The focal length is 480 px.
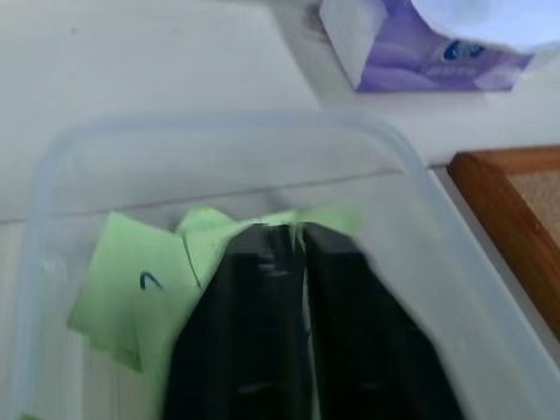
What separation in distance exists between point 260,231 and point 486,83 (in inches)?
11.66

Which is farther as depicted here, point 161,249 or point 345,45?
point 345,45

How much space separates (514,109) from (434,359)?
31.9 centimetres

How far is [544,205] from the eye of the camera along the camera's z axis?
263mm

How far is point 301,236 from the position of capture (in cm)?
9.2

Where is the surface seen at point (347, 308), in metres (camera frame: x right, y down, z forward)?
(0.010, 0.014, 0.071)

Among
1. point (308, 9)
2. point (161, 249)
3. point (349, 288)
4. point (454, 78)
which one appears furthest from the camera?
point (308, 9)

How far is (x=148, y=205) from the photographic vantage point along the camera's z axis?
0.219 meters

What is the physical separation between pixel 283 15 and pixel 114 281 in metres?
0.276

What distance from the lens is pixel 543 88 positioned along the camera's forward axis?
366 millimetres

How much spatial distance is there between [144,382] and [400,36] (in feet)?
0.774

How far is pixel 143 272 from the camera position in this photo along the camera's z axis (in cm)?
18.1

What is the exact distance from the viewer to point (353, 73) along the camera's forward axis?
31.6 cm

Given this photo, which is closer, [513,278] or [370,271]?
[370,271]

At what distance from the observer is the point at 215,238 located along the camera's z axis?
20.0 centimetres

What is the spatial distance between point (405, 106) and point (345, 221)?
4.65 inches

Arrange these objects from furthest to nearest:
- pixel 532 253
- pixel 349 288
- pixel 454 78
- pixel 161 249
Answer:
pixel 454 78
pixel 532 253
pixel 161 249
pixel 349 288

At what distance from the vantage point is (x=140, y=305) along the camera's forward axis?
17.3 centimetres

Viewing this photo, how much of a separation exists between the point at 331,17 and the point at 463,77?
0.099 meters

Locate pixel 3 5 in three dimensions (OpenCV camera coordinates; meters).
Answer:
(-0.200, -0.149, 0.328)

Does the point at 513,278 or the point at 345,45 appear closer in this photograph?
the point at 513,278

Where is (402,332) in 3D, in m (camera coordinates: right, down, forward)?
(0.017, 0.017, 0.069)

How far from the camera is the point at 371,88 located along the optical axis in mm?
316
